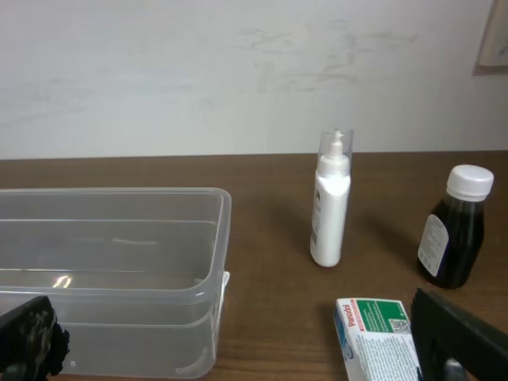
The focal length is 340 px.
Q1. Is pulling the white bottle at (x=333, y=180) to the left in the photo a way to move it away from the white cap at (x=470, y=179)?
A1. Yes.

Q2. Dragging a cursor across the photo from the left edge to the right edge, which would it pass first, the white cap at (x=470, y=179) or the white bottle at (x=333, y=180)?
A2. The white bottle.

